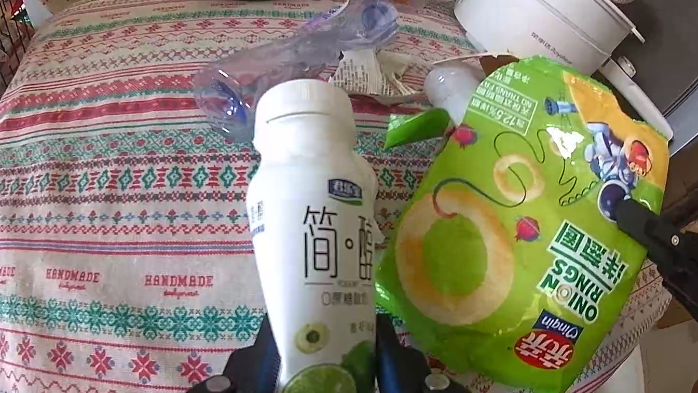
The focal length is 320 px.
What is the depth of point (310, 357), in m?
0.08
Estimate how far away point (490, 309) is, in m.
0.13
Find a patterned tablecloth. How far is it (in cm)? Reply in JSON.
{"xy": [96, 187], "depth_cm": 16.9}
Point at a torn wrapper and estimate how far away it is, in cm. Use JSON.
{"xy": [366, 71], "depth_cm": 22.1}
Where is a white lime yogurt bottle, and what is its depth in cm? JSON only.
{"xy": [318, 248], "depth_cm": 9.0}
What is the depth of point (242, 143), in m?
0.20
